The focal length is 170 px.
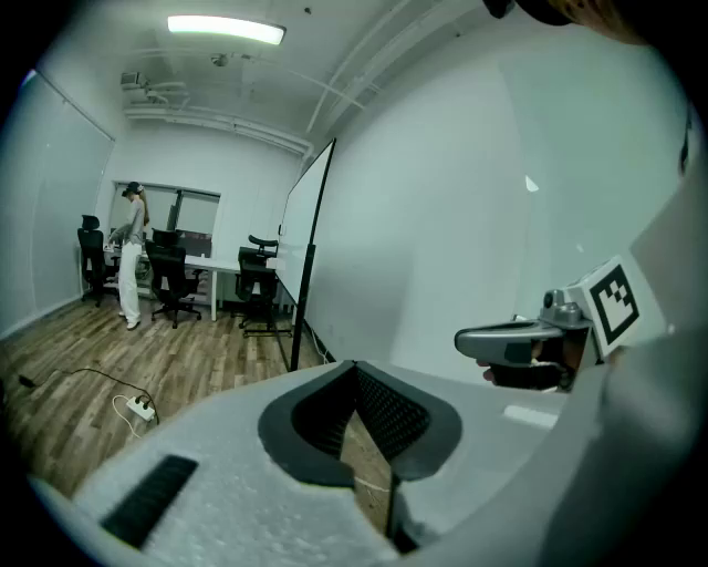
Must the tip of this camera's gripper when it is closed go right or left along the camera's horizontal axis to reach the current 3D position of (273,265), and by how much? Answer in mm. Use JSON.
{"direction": "left", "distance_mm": 854}

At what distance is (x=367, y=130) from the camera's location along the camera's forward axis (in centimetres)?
168.4

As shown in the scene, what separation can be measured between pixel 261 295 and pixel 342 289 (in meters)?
1.118

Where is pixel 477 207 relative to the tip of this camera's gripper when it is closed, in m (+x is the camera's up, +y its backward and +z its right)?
(0.413, -0.564, 0.593)

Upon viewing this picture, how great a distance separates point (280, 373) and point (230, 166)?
120.28 inches

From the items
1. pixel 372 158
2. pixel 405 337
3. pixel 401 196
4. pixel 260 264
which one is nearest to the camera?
pixel 405 337

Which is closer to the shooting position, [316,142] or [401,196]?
[401,196]

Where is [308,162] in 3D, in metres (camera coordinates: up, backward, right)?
(2.209, -2.669, -0.868)

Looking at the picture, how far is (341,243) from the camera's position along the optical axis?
5.965 ft

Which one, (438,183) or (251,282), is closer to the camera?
(438,183)

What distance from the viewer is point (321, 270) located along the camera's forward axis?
86.18 inches

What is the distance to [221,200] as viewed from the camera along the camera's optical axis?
2.052 meters

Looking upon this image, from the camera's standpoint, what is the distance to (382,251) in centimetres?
123.9

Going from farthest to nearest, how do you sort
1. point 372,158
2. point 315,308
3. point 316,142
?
point 316,142 > point 315,308 > point 372,158

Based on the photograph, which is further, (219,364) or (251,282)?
(251,282)

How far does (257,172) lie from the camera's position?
88.47 inches

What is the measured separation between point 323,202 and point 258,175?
1.215 metres

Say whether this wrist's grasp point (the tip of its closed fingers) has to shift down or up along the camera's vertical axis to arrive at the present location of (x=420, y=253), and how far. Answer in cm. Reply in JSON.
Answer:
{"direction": "up", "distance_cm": 21.9}

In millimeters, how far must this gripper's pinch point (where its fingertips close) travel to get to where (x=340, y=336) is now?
1572

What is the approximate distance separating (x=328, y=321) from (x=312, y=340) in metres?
0.462

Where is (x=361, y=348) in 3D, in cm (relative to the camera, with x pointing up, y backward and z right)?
(-54.8, -130.0, 5.2)

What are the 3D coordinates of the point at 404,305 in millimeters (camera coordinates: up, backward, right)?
(-151, -1010, 308)

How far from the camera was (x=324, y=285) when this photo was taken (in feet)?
6.681

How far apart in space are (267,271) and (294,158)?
7.102 ft

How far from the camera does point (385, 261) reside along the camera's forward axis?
120.1cm

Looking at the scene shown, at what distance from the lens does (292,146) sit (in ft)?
7.433

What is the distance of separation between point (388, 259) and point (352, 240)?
578 mm
